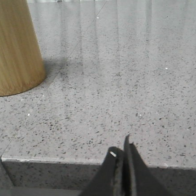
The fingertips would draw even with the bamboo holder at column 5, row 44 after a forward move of 14 cm.
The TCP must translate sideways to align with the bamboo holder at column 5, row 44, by 12 cm left.
